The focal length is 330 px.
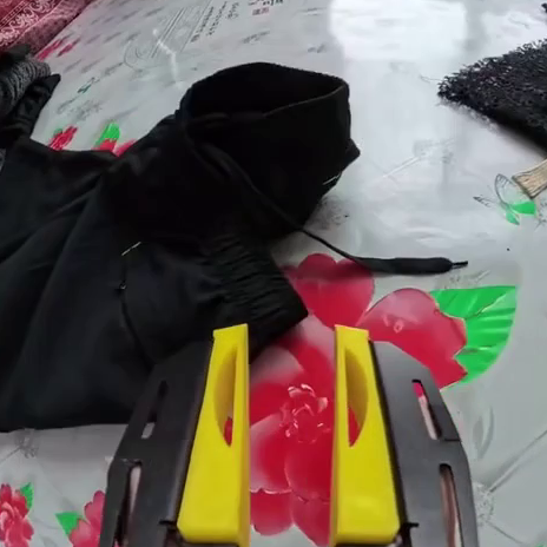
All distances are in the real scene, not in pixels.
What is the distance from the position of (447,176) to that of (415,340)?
17.0 centimetres

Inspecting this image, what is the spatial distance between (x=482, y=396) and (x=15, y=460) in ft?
1.622

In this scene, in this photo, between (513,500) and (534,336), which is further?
(534,336)

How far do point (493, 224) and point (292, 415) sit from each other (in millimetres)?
242

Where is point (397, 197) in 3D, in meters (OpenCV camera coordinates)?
(0.114, -0.074, 0.295)

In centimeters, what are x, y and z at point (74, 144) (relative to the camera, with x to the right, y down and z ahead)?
(-34.8, -24.3, 51.6)

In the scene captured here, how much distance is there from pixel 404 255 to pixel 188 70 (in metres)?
0.485

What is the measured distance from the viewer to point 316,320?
261 millimetres

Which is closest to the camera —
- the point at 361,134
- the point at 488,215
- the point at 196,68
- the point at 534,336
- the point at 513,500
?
the point at 513,500

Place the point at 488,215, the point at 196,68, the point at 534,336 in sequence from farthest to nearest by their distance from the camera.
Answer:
1. the point at 196,68
2. the point at 488,215
3. the point at 534,336

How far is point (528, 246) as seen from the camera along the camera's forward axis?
0.243 metres

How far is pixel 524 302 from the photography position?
0.735ft

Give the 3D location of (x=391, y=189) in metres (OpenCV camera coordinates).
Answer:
(0.111, -0.083, 0.301)

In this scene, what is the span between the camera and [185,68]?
0.515m

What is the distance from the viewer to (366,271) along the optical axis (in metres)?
0.270

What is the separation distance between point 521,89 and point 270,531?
0.534m

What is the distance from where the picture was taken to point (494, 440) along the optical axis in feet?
0.606

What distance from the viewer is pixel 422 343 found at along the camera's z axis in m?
0.231

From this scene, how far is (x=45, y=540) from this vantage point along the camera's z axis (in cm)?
22.9

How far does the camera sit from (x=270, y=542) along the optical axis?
19.0 cm

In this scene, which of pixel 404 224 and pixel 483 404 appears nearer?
pixel 483 404

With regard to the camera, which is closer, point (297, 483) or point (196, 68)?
point (297, 483)

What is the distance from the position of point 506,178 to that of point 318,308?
0.762 feet
